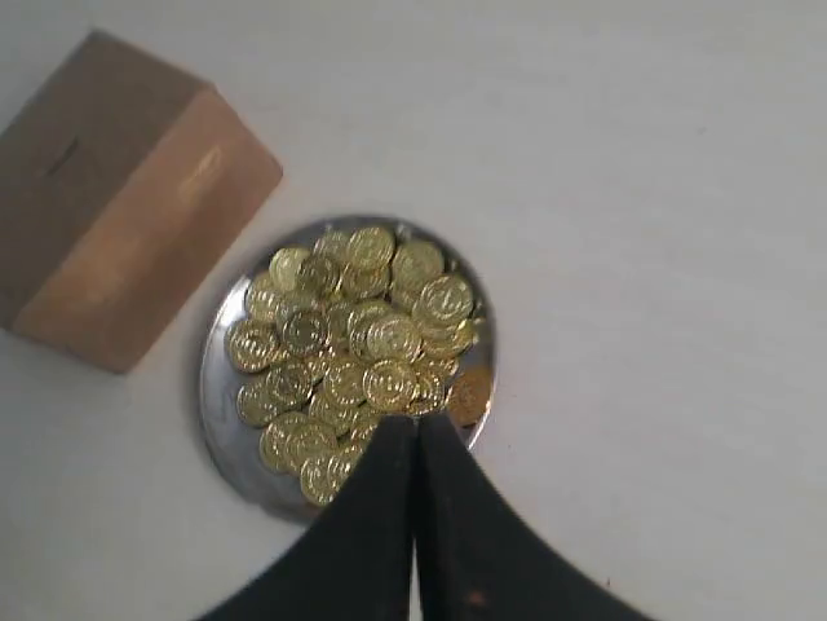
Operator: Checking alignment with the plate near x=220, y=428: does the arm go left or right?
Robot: left
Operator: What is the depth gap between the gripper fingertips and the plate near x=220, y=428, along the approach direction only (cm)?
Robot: 25.2 centimetres more.
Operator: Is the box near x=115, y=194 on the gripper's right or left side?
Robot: The answer is left.
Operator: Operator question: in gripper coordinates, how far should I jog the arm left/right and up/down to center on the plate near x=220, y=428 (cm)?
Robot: Move the gripper 12.1 centimetres left and 15.5 centimetres down.
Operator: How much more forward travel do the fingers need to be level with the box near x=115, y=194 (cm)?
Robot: Around 27.4 centimetres to go.
